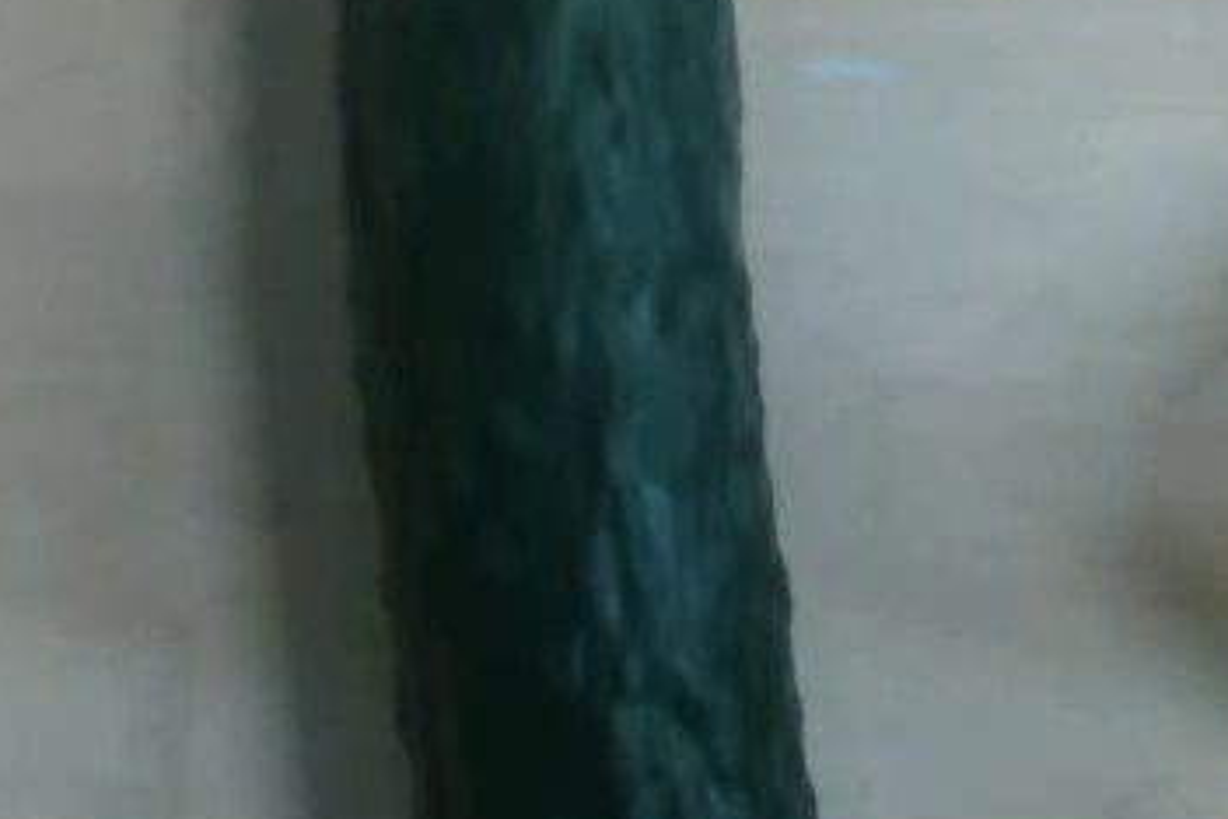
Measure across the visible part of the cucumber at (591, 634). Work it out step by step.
True size ≈ 3.6 cm
Opposite edges: (397, 654), (787, 614)
Size in the image = √((787 - 397)² + (654 - 614)²) = 392 px
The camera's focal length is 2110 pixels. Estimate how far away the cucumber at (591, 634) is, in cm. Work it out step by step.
Distance = focal length × true size / size in the image = 2110 × 3.6 / 392 = 19.4 cm
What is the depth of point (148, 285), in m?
0.224
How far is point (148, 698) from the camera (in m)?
0.221
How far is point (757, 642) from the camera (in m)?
0.188
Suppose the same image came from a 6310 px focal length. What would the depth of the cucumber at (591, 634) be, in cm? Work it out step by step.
Distance = focal length × true size / size in the image = 6310 × 3.6 / 392 = 57.9 cm
